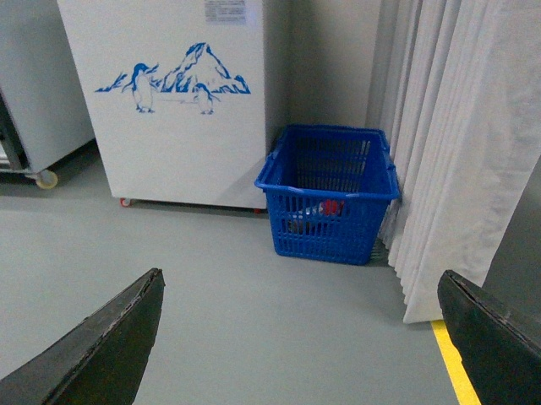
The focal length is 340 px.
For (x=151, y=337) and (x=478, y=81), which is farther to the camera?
(x=478, y=81)

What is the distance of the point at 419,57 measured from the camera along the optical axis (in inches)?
27.22

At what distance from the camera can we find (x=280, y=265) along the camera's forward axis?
2.941 ft

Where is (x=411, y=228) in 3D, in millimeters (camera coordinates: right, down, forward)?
(299, 47, 716)

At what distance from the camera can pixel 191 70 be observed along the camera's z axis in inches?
32.99

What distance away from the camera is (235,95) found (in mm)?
856

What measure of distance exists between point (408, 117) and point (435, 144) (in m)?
0.169

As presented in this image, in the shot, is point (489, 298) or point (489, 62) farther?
point (489, 62)

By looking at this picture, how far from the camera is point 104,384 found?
0.237 ft

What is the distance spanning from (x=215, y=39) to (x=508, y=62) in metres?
0.601

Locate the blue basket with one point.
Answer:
[330, 190]

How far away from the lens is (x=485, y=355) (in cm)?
8.1

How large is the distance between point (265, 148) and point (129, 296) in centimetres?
85.7

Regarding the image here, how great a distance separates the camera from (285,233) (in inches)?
35.05

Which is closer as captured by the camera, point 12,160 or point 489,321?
point 489,321

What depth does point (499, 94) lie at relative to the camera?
1.545ft

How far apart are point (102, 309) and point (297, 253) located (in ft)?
2.782

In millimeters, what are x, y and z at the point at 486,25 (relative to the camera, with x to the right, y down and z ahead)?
(294, -247, 455)
